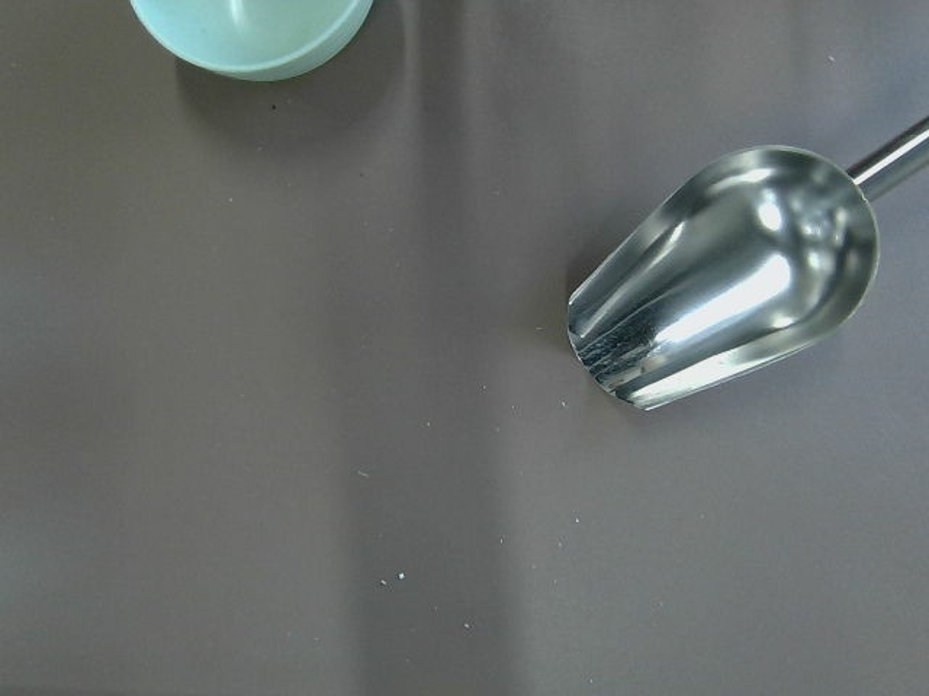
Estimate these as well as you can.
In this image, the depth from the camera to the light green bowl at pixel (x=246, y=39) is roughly 37.7 cm.
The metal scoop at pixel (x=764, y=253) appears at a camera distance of 32.2 cm.
